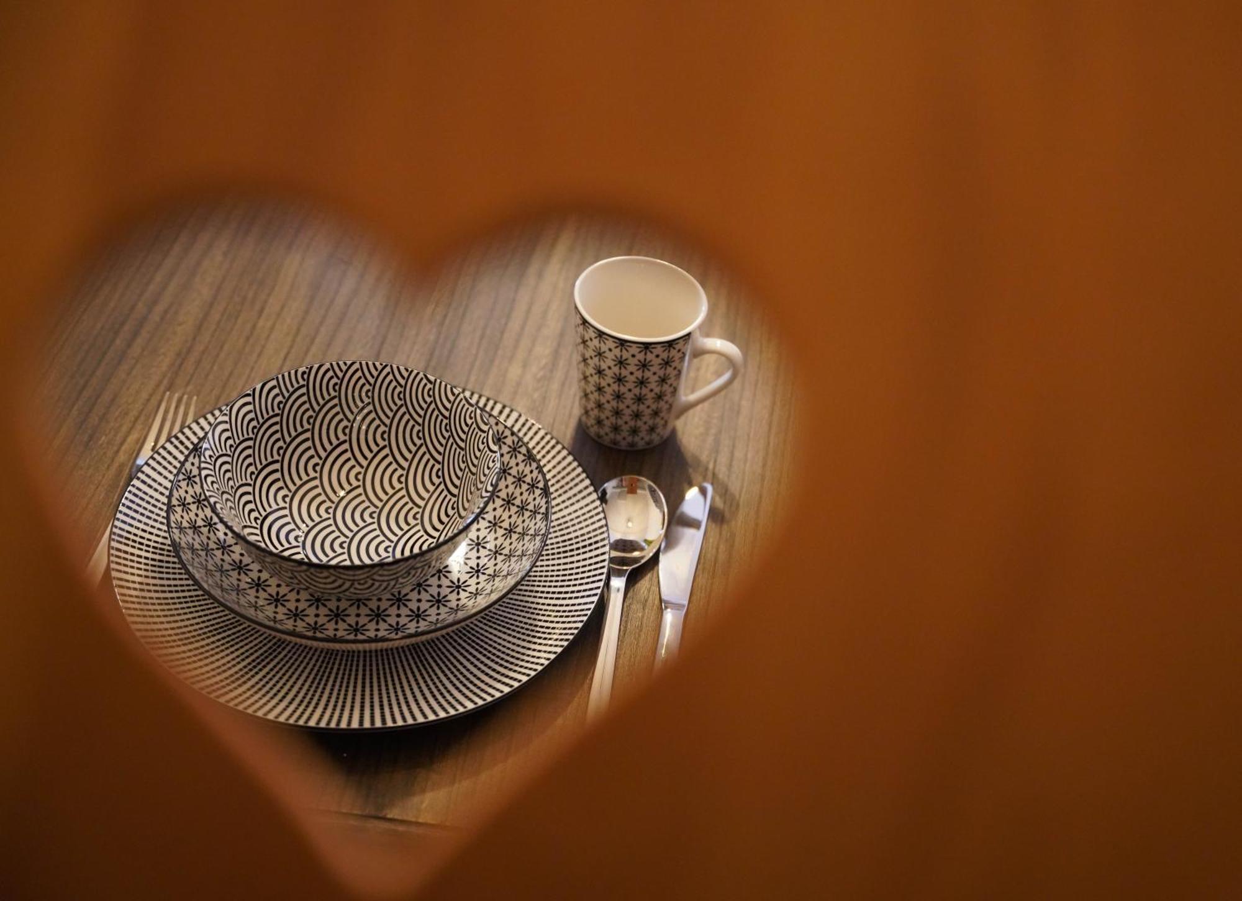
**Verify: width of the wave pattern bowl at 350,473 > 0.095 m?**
Yes.

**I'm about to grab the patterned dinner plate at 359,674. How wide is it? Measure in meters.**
I'd estimate 0.227 m.

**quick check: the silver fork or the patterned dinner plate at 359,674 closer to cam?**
The patterned dinner plate is closer.

